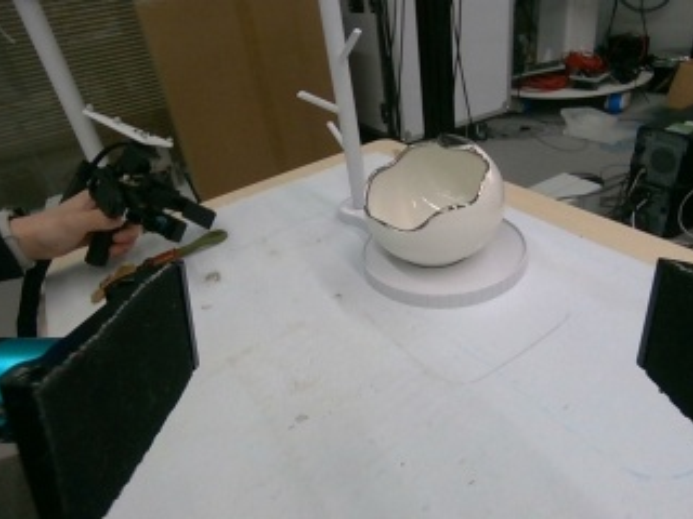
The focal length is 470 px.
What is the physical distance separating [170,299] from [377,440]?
0.889 feet

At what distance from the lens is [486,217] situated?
1.325 feet

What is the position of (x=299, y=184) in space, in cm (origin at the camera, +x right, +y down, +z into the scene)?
(-6.9, -11.2, 71.2)

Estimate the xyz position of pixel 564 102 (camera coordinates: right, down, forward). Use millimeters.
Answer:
(1355, -977, 2863)

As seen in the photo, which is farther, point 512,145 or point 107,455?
point 512,145

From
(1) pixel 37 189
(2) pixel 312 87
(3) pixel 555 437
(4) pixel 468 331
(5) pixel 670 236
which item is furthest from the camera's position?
(1) pixel 37 189

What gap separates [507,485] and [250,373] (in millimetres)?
216

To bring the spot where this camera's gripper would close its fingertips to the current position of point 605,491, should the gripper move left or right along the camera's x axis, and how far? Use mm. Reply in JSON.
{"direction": "right", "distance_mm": 137}

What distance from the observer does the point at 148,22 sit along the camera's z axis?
1.676m

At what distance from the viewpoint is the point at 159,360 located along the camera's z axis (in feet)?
0.253

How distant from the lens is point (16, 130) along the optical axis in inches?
78.80

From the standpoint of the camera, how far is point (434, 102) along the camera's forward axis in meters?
1.346

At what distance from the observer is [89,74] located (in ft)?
6.812

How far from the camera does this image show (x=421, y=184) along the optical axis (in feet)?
1.594

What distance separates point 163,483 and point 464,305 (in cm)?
27.3

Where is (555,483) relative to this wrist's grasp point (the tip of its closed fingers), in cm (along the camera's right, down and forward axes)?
(11.1, 12.8, 16.3)

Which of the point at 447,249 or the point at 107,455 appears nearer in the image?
the point at 107,455

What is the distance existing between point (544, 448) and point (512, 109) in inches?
115.69

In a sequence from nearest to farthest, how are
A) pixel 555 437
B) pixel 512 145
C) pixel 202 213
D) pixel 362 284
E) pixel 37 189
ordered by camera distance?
pixel 555 437, pixel 362 284, pixel 202 213, pixel 37 189, pixel 512 145

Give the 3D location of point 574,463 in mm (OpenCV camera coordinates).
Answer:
(141, 126, 283)

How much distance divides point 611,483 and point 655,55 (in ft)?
11.429

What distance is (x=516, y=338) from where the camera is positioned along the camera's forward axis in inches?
14.89

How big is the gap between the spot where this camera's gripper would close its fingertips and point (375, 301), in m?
0.339

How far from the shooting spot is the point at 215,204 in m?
0.708

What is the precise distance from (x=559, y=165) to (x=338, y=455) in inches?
84.99

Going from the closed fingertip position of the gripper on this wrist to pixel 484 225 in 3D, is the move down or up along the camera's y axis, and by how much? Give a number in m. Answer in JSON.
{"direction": "up", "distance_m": 0.036}

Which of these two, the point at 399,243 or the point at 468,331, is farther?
the point at 399,243
